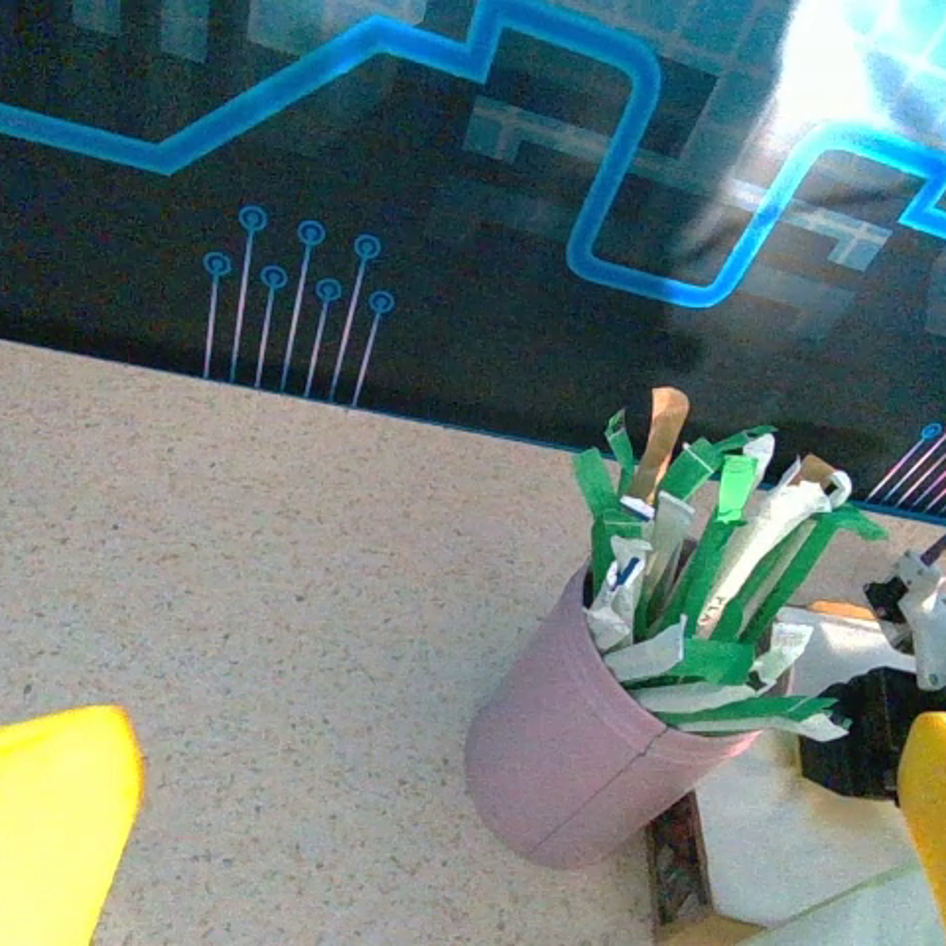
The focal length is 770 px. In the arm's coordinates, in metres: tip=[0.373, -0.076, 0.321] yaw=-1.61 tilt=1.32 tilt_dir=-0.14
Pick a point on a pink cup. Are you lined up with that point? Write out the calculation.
Pink cup: at (566, 759)
Spot straight below the gripper: below the image
Gap right in the image ≈ 0.100 m
Gap up in the image ≈ 0.114 m
Image right, in the arm's axes = (cos(yaw), sin(yaw)) = (cos(-1.61), sin(-1.61)) = (-0.039, -0.999)
Image up, in the arm's axes = (-sin(yaw), cos(yaw)) = (0.999, -0.039)
Move = gap right · image right + gap up · image up = 0.100 · (-0.039, -0.999) + 0.114 · (0.999, -0.039) = (0.110, -0.104) m
Goal = tip + move = (0.373, -0.076) + (0.110, -0.104) = (0.483, -0.180) m
Length of the move = √(0.110² + (-0.104)²) = 0.151 m
Lined up (within 0.02 m)? 0.151 ≥ 0.02, so no
